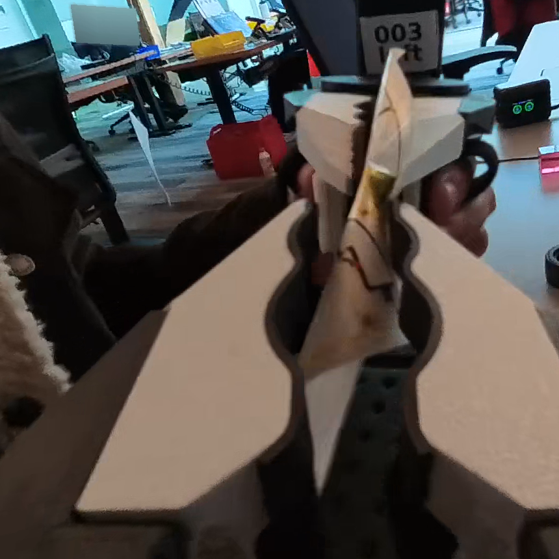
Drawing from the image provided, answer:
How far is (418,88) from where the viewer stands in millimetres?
221

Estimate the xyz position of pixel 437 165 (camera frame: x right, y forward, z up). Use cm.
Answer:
(5.4, 16.4, 3.8)

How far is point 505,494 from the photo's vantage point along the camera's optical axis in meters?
0.062

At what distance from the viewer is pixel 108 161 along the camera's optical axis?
4.459 m

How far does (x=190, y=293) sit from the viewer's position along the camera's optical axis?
0.337 ft

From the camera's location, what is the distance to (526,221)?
1.614ft

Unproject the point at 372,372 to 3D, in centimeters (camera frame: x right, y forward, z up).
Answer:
(6.7, 34.6, -6.1)

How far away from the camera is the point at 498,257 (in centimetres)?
45.3

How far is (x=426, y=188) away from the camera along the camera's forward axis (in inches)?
7.31

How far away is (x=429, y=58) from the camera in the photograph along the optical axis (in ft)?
0.847

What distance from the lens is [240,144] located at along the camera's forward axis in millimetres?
3230
